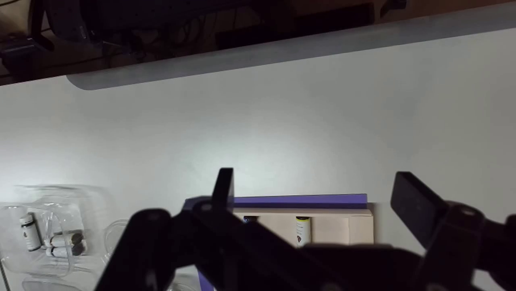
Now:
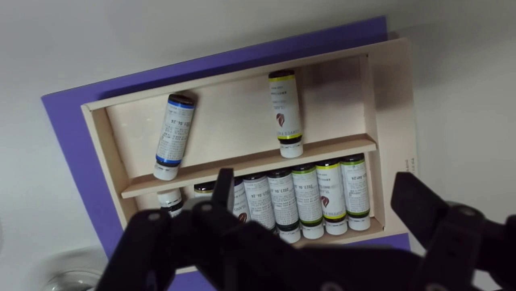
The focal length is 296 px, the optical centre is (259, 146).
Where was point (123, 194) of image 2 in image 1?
hidden
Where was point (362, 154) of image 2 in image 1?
hidden
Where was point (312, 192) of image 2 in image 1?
hidden
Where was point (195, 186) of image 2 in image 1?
hidden
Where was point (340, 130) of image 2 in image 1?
hidden
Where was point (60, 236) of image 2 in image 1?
hidden
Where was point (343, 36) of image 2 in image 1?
[340, 199]
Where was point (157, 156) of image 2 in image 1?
hidden
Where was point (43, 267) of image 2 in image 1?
hidden
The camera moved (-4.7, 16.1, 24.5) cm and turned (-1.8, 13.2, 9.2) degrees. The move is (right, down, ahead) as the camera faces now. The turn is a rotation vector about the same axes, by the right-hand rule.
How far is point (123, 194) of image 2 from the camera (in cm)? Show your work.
Match in image 1: hidden, so can't triangulate
Depth by eye ≈ 27.4 cm
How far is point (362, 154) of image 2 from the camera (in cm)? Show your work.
Match in image 1: hidden, so can't triangulate
Depth by eye ≈ 28.4 cm
